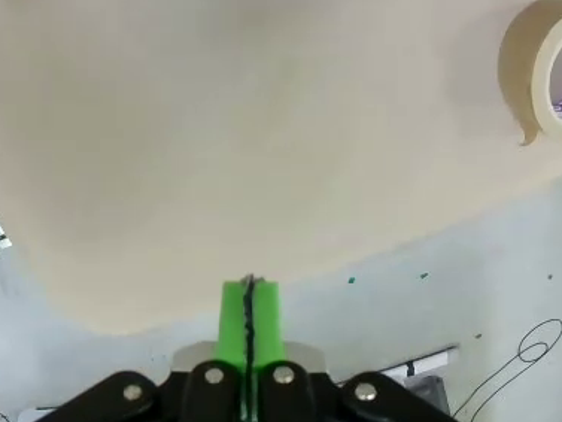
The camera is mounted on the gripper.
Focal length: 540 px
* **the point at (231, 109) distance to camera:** 39 cm
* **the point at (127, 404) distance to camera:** 10 cm
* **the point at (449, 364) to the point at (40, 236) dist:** 179 cm
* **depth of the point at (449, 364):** 191 cm
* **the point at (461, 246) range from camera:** 163 cm
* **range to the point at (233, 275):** 47 cm
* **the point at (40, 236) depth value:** 43 cm
